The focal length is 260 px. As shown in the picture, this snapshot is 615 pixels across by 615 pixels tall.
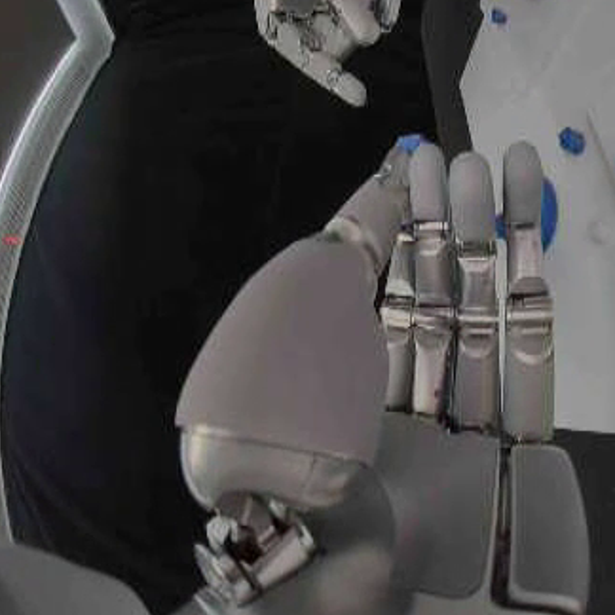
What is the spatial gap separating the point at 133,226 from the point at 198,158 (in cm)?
27.2

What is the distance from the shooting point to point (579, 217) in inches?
3.99

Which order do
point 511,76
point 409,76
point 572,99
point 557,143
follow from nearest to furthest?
point 572,99, point 557,143, point 511,76, point 409,76

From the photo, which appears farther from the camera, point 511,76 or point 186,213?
point 186,213

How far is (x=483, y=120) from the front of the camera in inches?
9.33

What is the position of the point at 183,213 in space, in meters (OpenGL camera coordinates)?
(-0.385, 0.213, -0.719)

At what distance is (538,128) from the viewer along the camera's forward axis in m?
0.13

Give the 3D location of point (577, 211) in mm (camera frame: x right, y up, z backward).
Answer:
(184, 47, -103)

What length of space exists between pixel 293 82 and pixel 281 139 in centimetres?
18.2

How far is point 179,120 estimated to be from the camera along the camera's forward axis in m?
0.74

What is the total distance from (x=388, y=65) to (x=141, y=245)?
0.94 metres

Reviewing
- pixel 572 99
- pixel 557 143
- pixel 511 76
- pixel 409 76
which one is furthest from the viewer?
pixel 409 76

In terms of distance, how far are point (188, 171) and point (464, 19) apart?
0.79 metres

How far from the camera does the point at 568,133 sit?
0.09m

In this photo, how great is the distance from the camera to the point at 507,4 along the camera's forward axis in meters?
0.12

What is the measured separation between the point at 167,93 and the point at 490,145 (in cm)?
104.4

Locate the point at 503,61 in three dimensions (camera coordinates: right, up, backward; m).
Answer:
(0.199, 0.206, -0.159)

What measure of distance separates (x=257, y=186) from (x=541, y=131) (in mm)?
684

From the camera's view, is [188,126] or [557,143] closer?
[557,143]

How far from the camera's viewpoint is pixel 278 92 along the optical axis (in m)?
0.71

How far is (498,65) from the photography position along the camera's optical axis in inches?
6.77

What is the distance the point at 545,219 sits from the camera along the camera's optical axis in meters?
0.13

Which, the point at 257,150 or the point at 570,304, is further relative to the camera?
the point at 257,150
